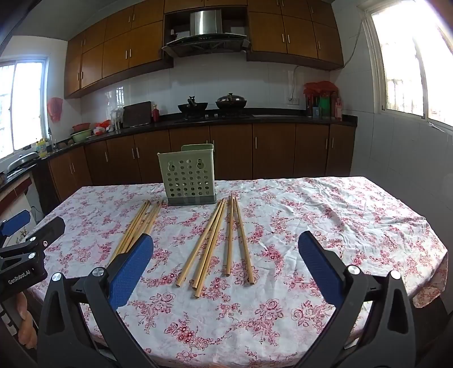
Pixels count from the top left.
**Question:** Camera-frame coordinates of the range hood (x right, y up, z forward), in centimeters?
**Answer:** (-18.5, 138.5, 123.7)

